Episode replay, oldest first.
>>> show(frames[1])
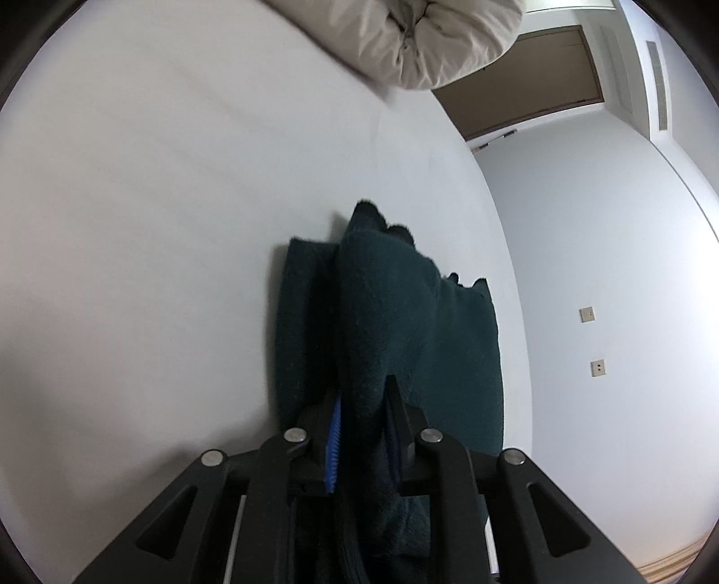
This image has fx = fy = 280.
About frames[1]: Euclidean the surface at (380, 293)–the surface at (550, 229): 2.00 meters
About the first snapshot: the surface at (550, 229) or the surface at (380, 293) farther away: the surface at (550, 229)
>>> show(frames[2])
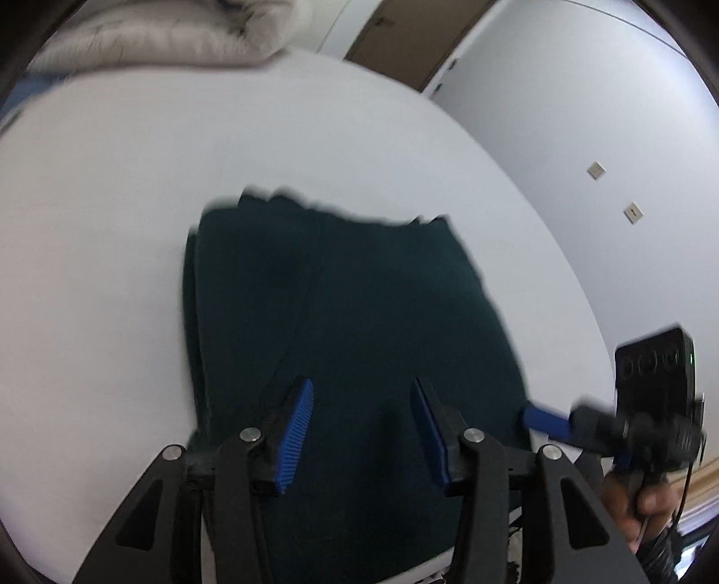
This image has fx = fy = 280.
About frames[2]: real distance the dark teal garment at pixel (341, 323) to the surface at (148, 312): 0.12 meters
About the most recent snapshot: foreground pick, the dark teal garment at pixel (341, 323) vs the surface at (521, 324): the dark teal garment at pixel (341, 323)
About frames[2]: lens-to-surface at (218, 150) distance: 0.22 meters
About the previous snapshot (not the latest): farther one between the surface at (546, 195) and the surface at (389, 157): the surface at (546, 195)
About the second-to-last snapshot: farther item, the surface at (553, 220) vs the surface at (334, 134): the surface at (553, 220)
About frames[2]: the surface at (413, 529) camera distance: 0.12 meters
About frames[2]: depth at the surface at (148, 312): 0.13 meters
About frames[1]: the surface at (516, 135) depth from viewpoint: 1.96 meters
